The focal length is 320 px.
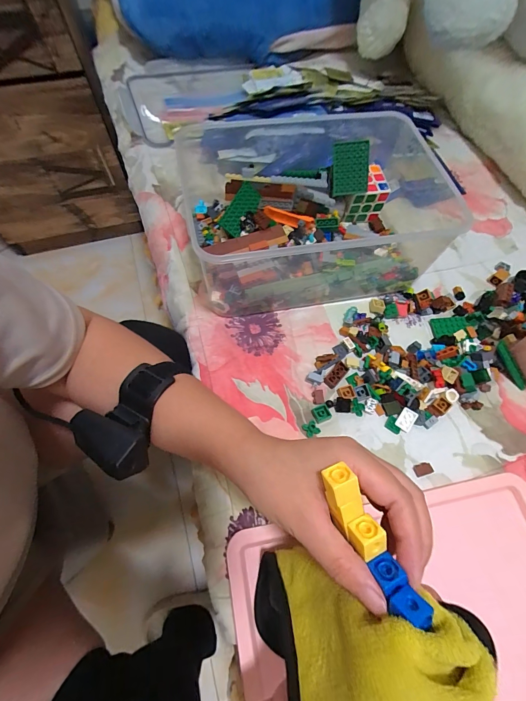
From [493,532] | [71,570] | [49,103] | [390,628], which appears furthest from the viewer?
[49,103]

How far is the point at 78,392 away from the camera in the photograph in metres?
0.28

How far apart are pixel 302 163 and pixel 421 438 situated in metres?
0.43

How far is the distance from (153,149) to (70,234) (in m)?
0.59

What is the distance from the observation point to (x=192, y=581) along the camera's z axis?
666 mm

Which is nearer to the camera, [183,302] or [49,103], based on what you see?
[183,302]

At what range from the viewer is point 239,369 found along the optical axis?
0.38 m

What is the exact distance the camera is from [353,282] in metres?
0.43

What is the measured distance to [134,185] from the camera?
21.96 inches

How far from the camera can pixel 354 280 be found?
0.43 m

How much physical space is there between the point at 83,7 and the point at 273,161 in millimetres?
1112

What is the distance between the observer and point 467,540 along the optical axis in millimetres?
311

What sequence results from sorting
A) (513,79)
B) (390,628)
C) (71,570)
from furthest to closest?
(71,570) → (513,79) → (390,628)

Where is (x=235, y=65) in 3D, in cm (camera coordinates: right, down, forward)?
(-5.9, -61.9, 69.4)

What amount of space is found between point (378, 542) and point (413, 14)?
876 mm

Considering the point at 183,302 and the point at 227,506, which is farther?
the point at 183,302

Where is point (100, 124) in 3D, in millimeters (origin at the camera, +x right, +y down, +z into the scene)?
(-392, -544, 771)

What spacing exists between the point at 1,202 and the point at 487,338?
1163mm

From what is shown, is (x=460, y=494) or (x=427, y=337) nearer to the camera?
(x=460, y=494)

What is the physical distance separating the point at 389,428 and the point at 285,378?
13.0 centimetres

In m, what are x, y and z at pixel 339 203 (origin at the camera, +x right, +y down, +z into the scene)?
(0.111, -0.213, 0.466)

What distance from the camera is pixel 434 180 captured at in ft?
1.69

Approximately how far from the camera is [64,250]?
1.03 m
